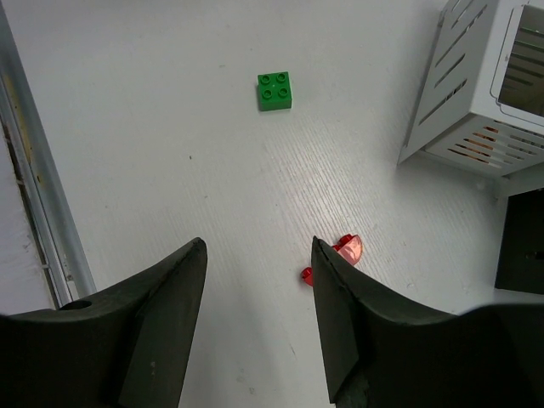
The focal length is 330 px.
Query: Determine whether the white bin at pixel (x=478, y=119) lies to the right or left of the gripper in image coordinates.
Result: Right
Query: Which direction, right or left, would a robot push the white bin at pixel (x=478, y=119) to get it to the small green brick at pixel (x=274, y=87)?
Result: Left
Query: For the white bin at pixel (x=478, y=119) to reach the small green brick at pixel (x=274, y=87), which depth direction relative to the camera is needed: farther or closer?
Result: Farther
